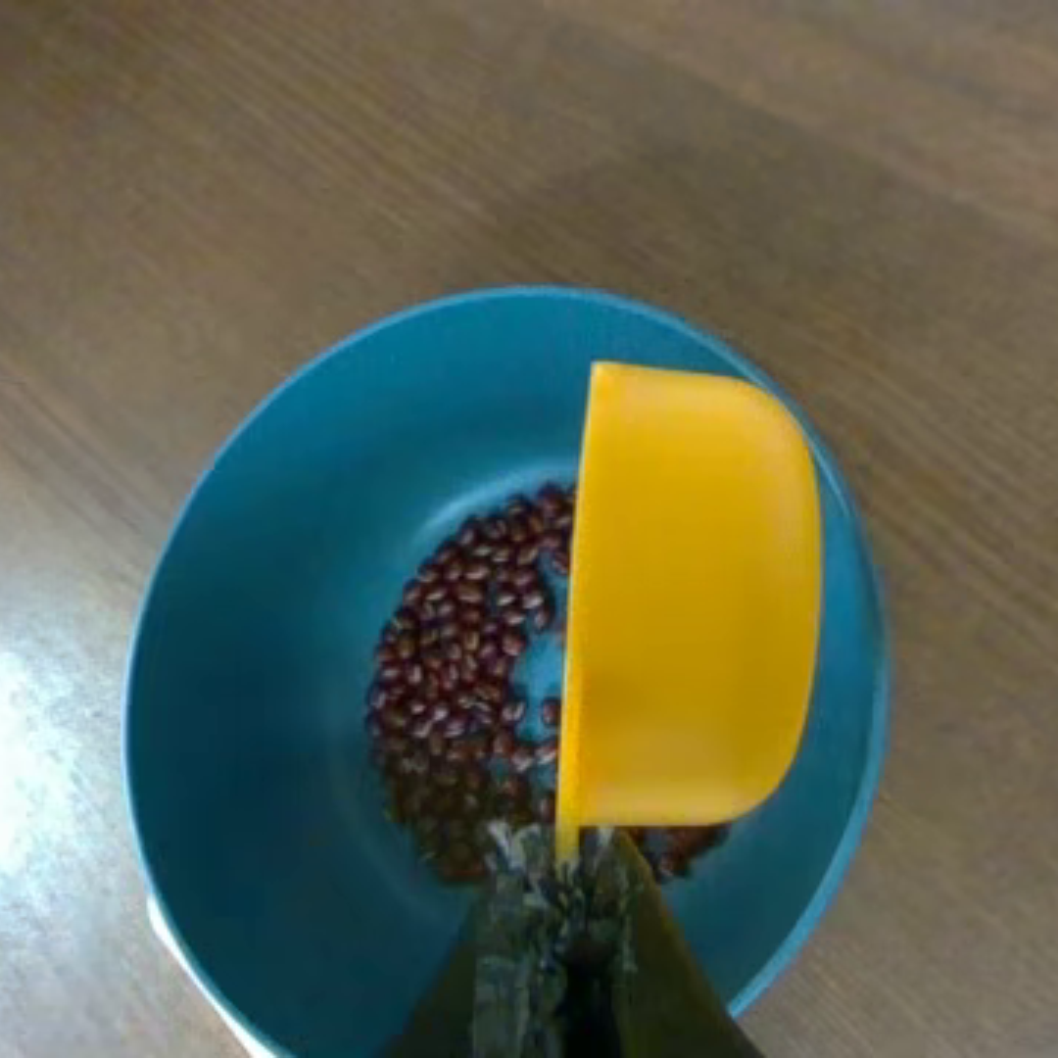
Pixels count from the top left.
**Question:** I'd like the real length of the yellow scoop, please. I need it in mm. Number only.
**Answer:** 48

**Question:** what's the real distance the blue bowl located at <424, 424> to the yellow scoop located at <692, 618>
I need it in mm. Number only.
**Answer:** 167

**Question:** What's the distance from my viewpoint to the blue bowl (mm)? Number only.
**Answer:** 249

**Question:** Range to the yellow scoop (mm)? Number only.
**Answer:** 94

